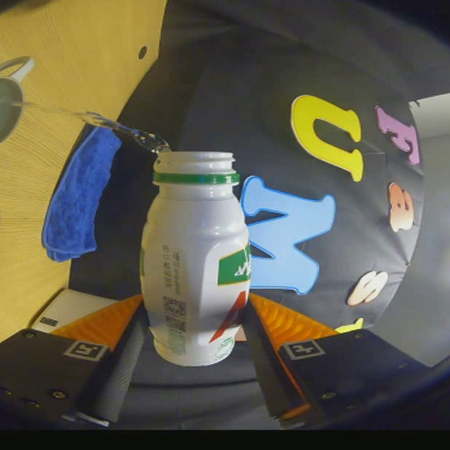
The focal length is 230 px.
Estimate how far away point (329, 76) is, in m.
0.441
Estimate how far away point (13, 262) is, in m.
0.219
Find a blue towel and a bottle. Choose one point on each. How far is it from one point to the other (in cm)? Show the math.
Blue towel: pixel (66, 227), depth ≈ 32.1 cm
Bottle: pixel (193, 244), depth ≈ 9.2 cm
Offset in the image plane ≈ 19.6 cm
Depth offset = 32.1 - 9.2 = 22.9 cm
Total distance = sqrt(offset in the image plane^2 + depth offset^2) = sqrt(19.6^2 + 22.9^2) = 30.1 cm
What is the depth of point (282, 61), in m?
0.436
